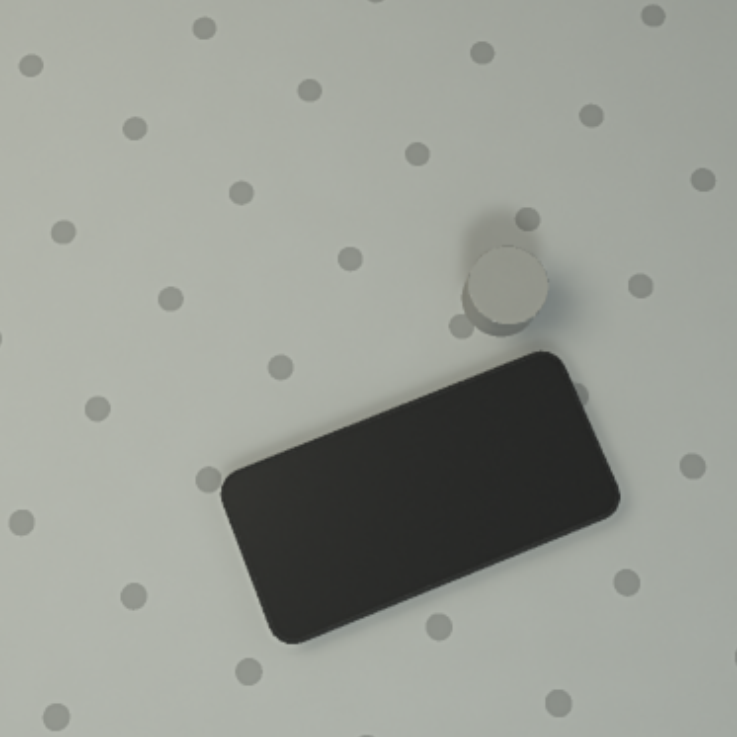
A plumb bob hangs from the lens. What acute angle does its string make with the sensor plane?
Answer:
80 degrees
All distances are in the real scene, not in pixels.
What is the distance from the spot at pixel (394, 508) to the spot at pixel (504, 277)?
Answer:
10.1 centimetres
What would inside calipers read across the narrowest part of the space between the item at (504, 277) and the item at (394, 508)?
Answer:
1.0 centimetres
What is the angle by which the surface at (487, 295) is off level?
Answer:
0 degrees
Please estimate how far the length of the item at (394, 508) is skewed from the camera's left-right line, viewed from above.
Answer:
22 degrees
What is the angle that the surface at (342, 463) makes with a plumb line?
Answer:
90 degrees
